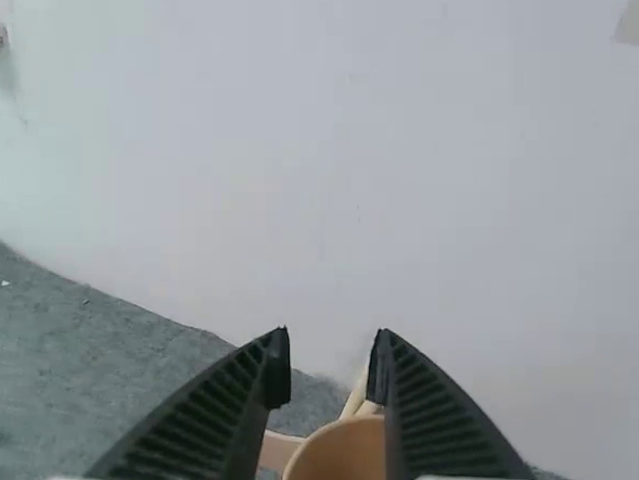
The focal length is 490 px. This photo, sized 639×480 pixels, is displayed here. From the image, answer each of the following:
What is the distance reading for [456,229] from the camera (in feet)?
1.202

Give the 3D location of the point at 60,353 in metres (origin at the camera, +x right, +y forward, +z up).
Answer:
(-0.249, 0.475, -0.109)

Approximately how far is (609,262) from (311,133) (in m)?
0.231

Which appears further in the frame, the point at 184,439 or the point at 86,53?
the point at 86,53

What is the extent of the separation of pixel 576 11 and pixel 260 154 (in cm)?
24.3

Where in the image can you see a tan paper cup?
(333, 474)

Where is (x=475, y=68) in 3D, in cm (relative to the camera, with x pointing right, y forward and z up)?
(10.2, 31.9, 11.1)

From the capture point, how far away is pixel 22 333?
1.612 feet

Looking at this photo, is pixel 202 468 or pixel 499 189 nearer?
pixel 202 468

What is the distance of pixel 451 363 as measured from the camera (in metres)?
0.417

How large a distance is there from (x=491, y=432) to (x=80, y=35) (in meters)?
0.475

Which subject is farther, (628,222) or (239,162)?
(239,162)

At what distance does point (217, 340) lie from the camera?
51.5 centimetres

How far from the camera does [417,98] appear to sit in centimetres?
34.1

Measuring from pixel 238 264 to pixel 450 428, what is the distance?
39.5 centimetres

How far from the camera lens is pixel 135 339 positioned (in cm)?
50.2

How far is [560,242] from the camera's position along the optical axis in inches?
13.37

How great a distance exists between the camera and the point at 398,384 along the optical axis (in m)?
0.101
